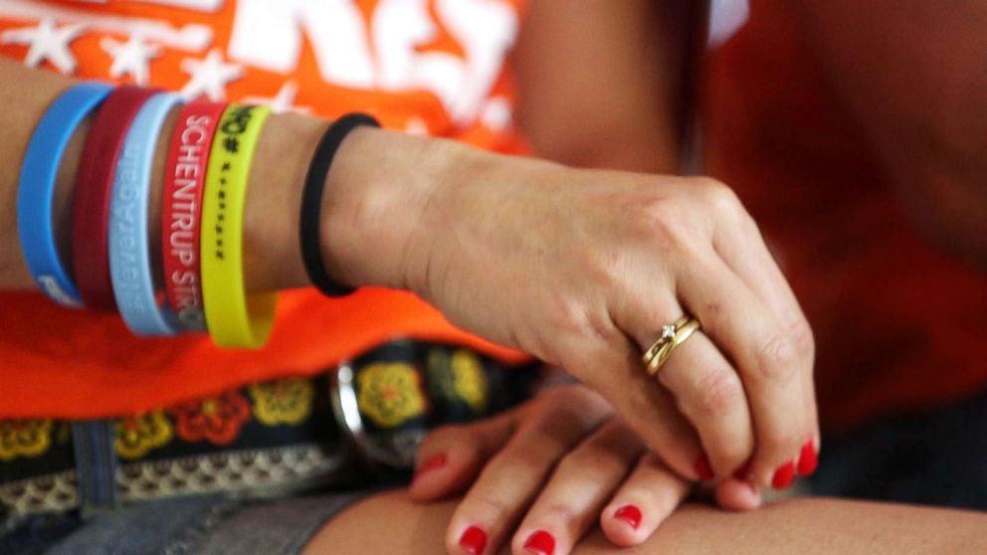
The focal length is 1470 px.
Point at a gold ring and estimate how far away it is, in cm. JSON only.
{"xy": [669, 342], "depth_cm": 39.3}
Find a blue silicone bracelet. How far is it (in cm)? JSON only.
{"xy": [137, 224], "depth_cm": 41.3}
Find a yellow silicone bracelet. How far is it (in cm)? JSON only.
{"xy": [228, 234], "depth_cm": 41.3}
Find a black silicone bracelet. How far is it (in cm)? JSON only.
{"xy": [316, 201], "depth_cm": 41.4}
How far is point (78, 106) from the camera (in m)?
0.418
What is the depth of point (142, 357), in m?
0.473
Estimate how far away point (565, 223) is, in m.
0.403
